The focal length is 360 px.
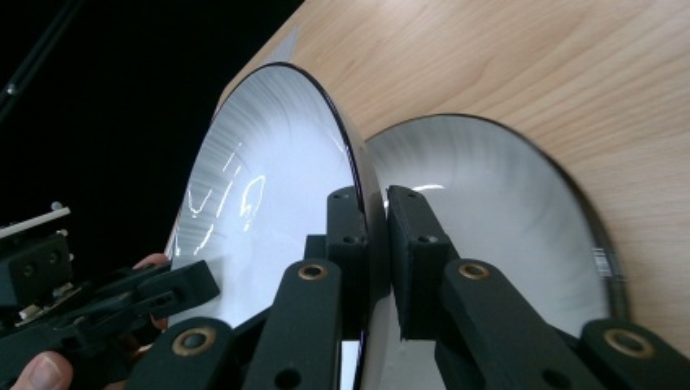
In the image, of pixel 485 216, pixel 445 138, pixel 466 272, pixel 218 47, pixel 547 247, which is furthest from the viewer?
pixel 218 47

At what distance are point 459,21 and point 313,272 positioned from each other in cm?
23.7

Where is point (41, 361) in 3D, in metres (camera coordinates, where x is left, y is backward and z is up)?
(0.146, -0.170, -0.081)

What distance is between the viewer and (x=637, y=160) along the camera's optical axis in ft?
0.436

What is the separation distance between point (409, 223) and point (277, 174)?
10.1cm

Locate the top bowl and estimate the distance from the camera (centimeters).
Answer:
[269,177], 17.5 centimeters

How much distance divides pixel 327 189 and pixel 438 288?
0.075 meters

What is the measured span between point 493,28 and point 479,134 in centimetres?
8.6

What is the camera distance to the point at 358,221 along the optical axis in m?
0.084

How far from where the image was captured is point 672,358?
5.0cm

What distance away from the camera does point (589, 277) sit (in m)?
0.121

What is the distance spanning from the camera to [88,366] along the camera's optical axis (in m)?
0.184

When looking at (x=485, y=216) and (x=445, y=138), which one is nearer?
(x=485, y=216)

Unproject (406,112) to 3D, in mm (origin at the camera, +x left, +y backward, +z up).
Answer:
(-44, -251, 58)

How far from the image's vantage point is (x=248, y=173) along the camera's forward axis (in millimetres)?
187

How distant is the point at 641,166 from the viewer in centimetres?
13.1

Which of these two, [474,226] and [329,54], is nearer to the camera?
[474,226]

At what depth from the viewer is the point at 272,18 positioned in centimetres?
110.4
